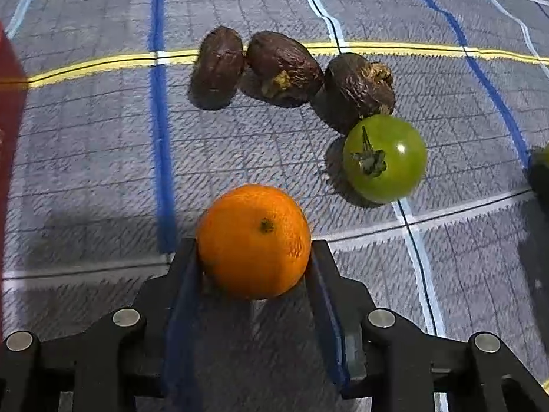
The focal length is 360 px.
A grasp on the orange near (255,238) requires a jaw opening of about 3.6 centimeters.
